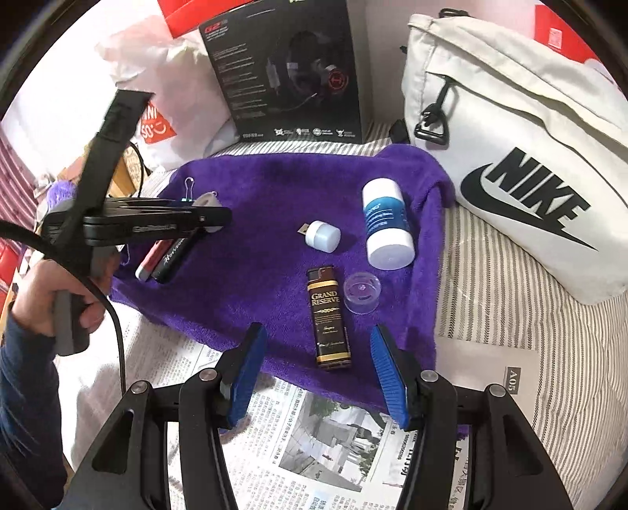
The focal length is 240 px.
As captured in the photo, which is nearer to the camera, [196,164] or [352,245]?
[352,245]

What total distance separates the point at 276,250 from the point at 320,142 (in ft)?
0.664

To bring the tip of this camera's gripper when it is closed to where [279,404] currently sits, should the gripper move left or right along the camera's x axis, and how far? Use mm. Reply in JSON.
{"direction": "left", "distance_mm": 30}

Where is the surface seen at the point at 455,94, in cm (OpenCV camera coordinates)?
(11.5, -14.6, 14.1)

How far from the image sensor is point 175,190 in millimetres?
282

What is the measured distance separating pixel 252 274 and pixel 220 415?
0.157 metres

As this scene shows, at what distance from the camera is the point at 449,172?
0.627 feet

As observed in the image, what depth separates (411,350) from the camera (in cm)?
12.8

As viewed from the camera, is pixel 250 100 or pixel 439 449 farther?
pixel 250 100

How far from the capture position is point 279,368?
0.132m

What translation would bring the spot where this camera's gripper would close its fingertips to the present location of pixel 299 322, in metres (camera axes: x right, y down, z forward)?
(-0.016, 0.005, 0.050)

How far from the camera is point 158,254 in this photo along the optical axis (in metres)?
0.238

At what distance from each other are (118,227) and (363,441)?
8.28 inches

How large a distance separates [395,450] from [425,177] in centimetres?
22.1

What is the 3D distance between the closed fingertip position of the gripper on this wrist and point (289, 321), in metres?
0.057

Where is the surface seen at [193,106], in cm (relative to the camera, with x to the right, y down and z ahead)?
(-19.1, -24.3, 27.1)

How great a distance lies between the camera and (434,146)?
0.188 m

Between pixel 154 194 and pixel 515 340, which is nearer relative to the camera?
pixel 515 340

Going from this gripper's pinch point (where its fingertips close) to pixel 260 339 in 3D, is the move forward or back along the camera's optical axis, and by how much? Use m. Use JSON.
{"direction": "back", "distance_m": 0.025}

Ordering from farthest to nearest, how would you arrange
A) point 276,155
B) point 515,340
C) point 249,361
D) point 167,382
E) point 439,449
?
point 276,155 → point 167,382 → point 515,340 → point 249,361 → point 439,449

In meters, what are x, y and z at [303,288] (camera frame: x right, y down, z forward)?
(-0.013, 0.017, 0.194)

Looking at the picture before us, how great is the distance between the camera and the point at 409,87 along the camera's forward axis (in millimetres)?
179

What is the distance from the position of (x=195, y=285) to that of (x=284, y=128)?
0.848ft

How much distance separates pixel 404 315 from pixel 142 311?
23.3 centimetres

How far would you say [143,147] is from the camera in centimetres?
32.8

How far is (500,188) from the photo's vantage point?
0.155 metres

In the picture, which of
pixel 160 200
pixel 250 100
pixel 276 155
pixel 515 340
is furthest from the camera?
pixel 250 100
